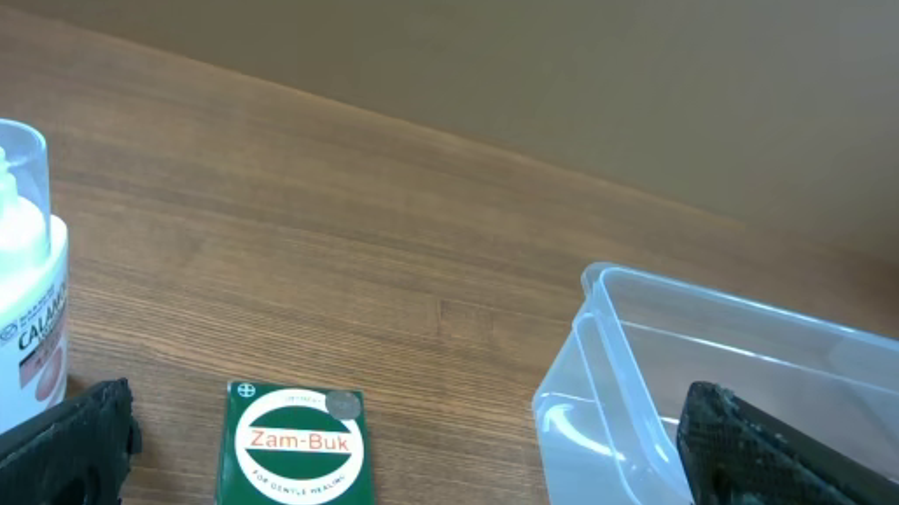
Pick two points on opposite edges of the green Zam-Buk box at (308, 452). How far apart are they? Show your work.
True size ≈ 6.3 cm
Edges: (221, 452), (369, 452)
Apparent size = 369 - 221 = 148 px
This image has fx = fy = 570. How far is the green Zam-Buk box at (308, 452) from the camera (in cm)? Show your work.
Distance = focal length × true size / apparent size = 570 × 6.3 / 148 = 24.3 cm
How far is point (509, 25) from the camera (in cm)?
56.2
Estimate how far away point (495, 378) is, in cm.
34.8
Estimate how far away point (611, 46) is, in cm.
57.3
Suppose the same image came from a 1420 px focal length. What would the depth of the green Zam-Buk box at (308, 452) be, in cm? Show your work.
Distance = focal length × true size / apparent size = 1420 × 6.3 / 148 = 60.4 cm
